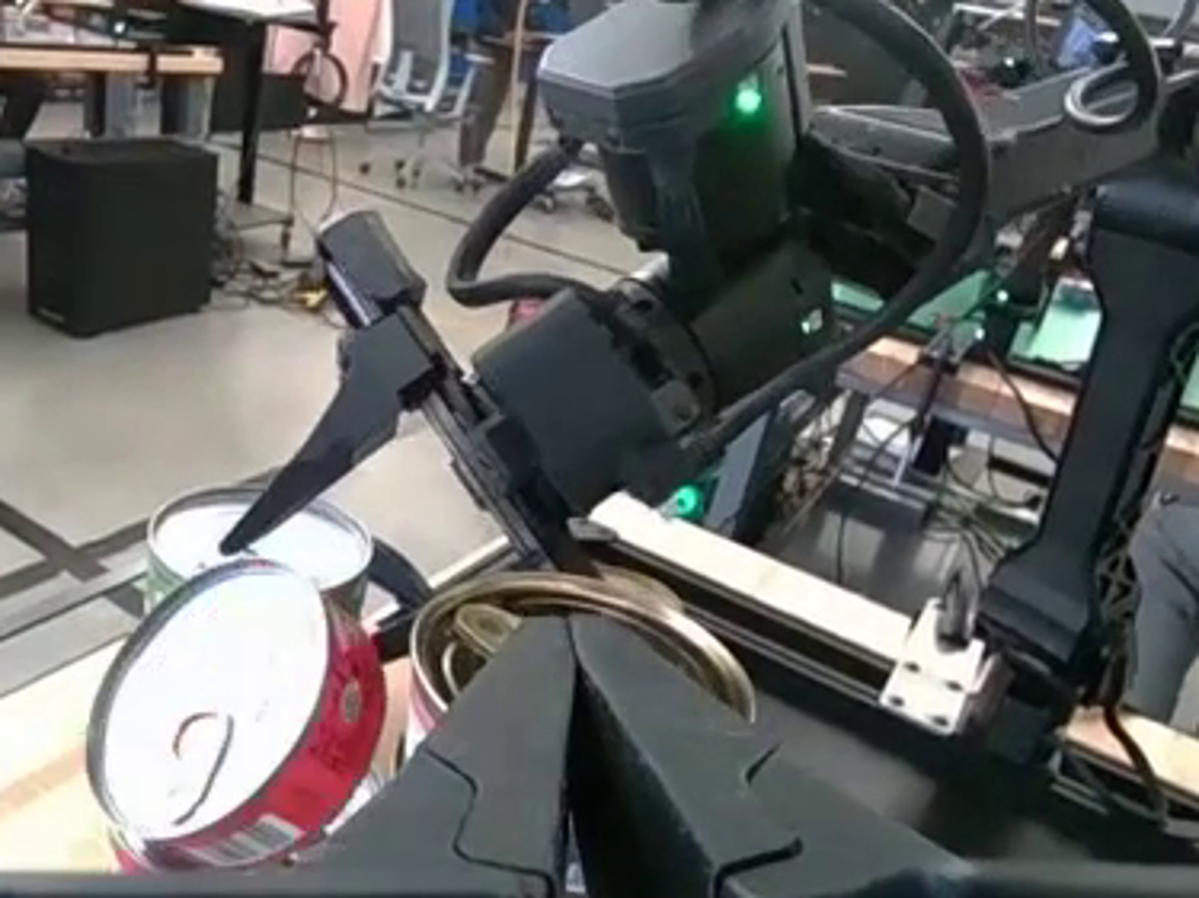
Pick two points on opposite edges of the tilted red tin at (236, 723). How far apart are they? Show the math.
Actual span ~ 9.6 cm
Opposite edges: (123, 846), (338, 614)
Span in the image = sqrt((338 - 123)**2 + (846 - 614)**2) = 316 px
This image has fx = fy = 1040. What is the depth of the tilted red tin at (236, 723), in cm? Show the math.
Depth = focal length * actual span / span in the image = 1040 * 9.6 / 316 = 31.6 cm
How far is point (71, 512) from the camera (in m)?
2.525
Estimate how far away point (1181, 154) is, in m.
0.460
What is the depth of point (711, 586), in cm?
84.9
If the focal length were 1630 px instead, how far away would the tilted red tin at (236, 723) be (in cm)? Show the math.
Depth = focal length * actual span / span in the image = 1630 * 9.6 / 316 = 49.5 cm
